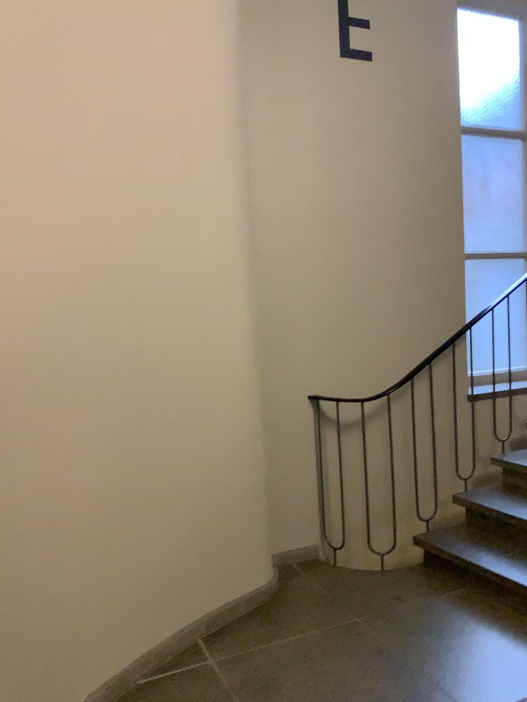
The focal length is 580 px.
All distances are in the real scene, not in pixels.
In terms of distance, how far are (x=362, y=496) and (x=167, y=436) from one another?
1420 millimetres

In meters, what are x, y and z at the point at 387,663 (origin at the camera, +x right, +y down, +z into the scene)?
(0.48, 1.22, 2.23)

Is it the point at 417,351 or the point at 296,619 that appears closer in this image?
the point at 296,619

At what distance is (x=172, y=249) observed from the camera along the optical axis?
7.98ft

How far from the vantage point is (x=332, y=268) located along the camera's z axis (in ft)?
10.8

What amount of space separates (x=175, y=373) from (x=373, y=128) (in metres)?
1.93

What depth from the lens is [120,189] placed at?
2213mm

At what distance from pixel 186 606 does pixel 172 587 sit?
0.13m

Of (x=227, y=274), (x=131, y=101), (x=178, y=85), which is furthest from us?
(x=227, y=274)

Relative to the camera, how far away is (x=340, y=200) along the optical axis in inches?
130

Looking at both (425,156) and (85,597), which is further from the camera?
(425,156)

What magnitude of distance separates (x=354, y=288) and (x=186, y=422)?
1.38 meters

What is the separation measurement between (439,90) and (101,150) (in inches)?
92.1

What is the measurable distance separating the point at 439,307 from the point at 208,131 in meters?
1.81

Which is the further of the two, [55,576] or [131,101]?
[131,101]

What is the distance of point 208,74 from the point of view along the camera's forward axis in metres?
2.57

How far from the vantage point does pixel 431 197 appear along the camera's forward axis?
3553mm

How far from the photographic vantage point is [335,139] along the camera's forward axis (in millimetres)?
3268

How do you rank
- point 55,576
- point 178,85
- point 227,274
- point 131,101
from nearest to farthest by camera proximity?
point 55,576
point 131,101
point 178,85
point 227,274

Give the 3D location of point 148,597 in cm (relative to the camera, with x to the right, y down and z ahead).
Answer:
(-45, 101, 232)

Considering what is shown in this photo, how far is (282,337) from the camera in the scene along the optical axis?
3.17 metres

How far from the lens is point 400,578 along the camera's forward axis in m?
2.94

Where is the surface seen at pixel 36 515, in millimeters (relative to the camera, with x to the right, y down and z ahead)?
(-718, 546, 1852)
